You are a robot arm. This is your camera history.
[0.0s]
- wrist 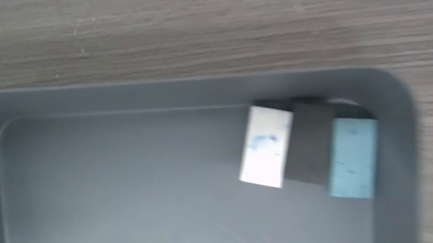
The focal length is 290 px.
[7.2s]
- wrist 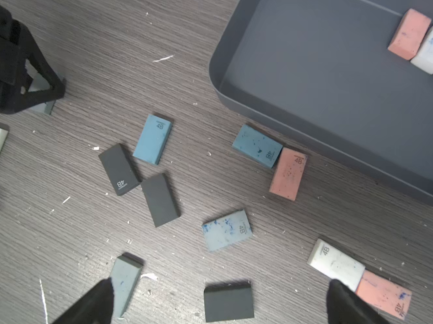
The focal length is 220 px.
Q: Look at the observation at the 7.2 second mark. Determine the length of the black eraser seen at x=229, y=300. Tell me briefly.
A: 0.04 metres end to end.
